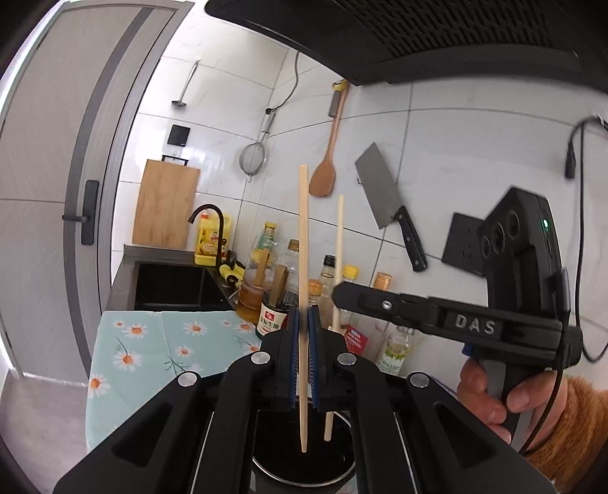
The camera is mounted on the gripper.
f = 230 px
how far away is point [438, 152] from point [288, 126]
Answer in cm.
Roughly 62.2cm in a straight line.
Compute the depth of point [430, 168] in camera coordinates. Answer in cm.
It's about 38.2cm away.
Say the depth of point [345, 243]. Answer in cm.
Around 54.7cm.
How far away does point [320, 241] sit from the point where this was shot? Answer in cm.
It's about 61.4cm away.
